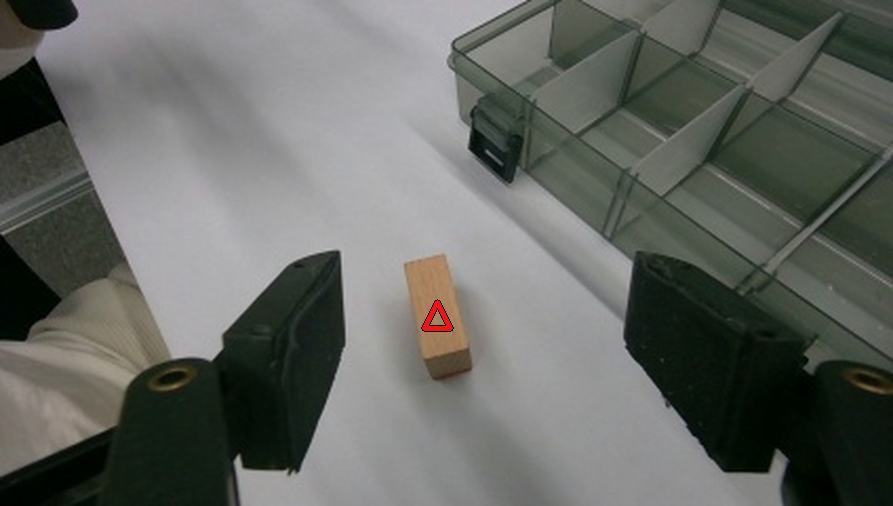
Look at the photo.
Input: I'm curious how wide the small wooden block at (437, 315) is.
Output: 0.6 inches
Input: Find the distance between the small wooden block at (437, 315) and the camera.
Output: 5.8 inches
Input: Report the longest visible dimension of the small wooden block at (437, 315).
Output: 1.6 inches
